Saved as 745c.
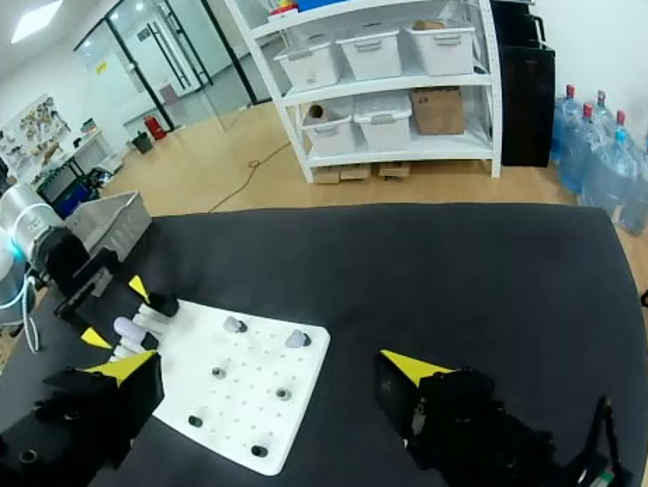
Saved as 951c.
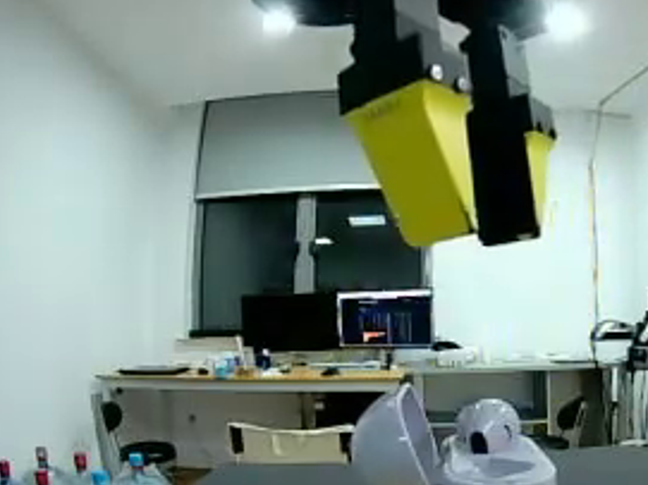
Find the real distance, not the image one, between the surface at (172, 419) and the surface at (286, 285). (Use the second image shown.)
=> 1.12 metres.
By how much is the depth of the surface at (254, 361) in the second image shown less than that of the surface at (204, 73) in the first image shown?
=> 0.38 metres.
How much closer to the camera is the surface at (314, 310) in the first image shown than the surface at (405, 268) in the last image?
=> 2.80 metres.
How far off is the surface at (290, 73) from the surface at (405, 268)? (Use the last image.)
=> 1.45 metres.
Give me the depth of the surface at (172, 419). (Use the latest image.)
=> 2.99 metres.
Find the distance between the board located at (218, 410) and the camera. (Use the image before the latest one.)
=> 0.26 metres.
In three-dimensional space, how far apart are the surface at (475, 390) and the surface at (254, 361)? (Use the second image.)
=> 1.24 metres.
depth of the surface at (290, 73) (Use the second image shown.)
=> 3.08 metres.
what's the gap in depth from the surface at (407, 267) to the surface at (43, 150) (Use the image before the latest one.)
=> 2.19 metres.
